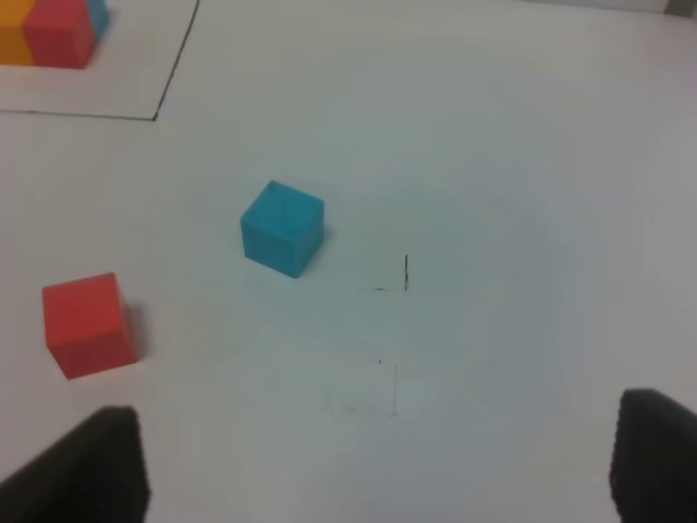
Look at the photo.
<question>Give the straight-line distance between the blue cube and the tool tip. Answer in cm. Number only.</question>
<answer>30.5</answer>
